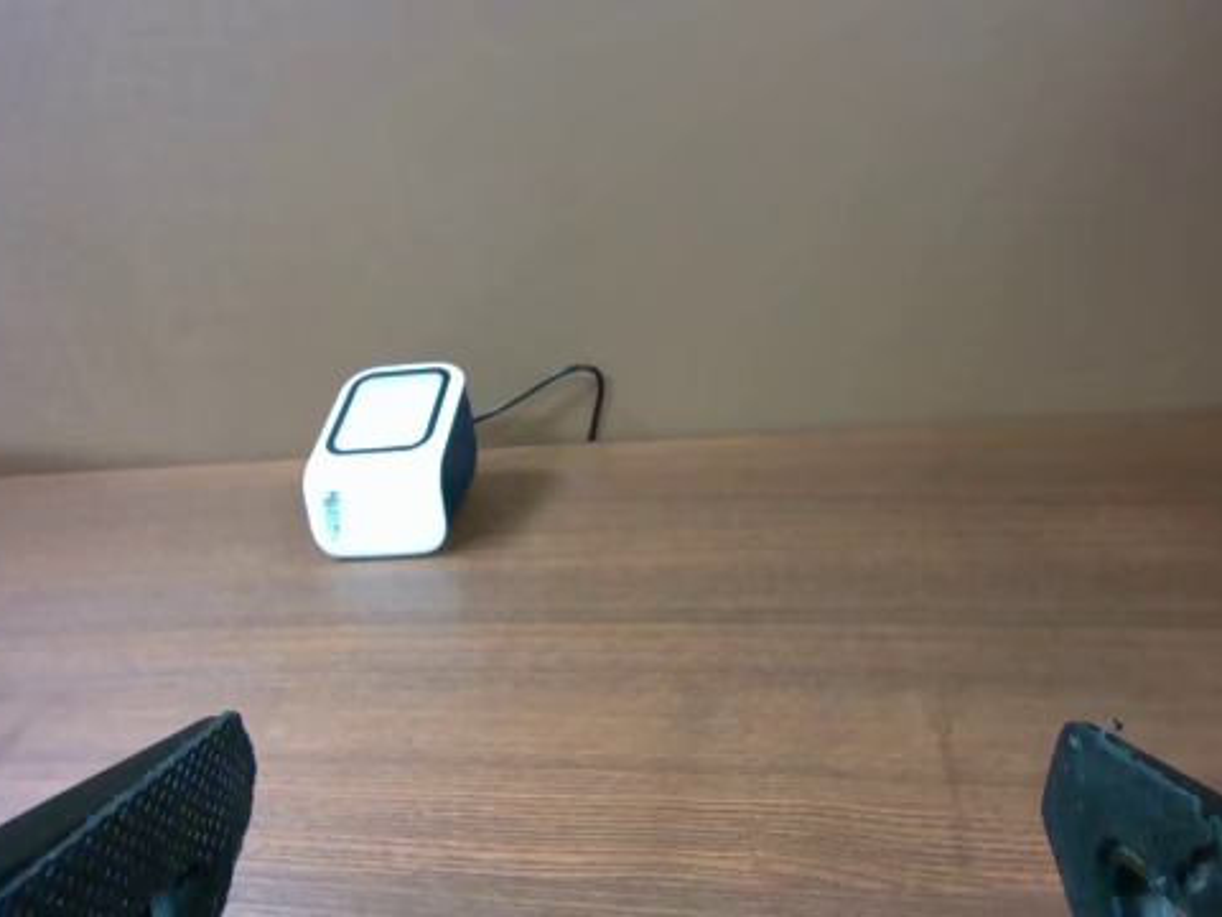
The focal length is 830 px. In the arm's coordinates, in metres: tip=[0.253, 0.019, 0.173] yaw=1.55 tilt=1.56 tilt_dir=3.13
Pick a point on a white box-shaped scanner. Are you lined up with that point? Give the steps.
White box-shaped scanner: pixel (393, 454)
Going straight down, the gripper lands: below the image
Offset right in the image ≈ -0.175 m
Offset up in the image ≈ 0.382 m
Image right, in the arm's axes = (cos(yaw), sin(yaw)) = (cos(1.55), sin(1.55)) = (0.021, 1.000)
Image up, in the arm's axes = (-sin(yaw), cos(yaw)) = (-1.000, 0.021)
Move = offset right × image right + offset up × image up = -0.175 × (0.021, 1.000) + 0.382 × (-1.000, 0.021) = (-0.386, -0.167) m
New position = tip + move = (0.253, 0.019) + (-0.386, -0.167) = (-0.133, -0.148) m
Length of the move = √((-0.386)² + (-0.167)²) = 0.421 m
Lined up (within 0.02 m)? 0.421 ≥ 0.02, so no
